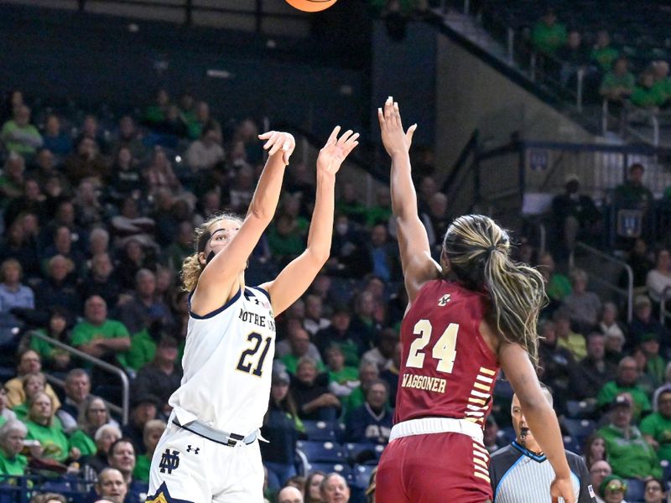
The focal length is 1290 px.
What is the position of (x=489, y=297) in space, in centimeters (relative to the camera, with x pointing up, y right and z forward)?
(-18, 59, 496)

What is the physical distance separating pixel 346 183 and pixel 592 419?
20.1ft

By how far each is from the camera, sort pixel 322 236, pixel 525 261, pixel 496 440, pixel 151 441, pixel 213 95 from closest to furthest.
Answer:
pixel 322 236 → pixel 151 441 → pixel 496 440 → pixel 525 261 → pixel 213 95

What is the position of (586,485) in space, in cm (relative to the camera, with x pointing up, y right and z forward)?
(-117, 125, 645)

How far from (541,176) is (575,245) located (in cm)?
126

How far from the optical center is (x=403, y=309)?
47.9 ft

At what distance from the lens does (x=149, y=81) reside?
19.9 m

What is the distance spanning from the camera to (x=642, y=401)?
1359 centimetres

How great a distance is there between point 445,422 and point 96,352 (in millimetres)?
7651

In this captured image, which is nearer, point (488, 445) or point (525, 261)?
point (488, 445)

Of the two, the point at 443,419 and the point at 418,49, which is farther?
the point at 418,49

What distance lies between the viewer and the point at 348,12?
2108 centimetres

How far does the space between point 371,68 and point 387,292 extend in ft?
21.5

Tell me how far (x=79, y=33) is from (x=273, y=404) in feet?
32.3

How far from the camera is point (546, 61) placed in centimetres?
1936

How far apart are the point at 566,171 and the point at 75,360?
849 centimetres

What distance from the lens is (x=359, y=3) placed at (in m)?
20.9

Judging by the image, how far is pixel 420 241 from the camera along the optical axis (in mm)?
5340

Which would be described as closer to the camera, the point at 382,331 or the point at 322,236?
the point at 322,236

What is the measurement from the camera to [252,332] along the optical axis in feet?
17.7

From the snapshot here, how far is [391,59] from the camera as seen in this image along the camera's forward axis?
20.8 meters

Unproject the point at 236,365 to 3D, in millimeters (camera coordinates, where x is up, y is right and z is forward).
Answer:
(-468, -406, 5320)

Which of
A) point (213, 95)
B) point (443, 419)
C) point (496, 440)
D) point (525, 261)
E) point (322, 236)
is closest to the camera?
point (443, 419)
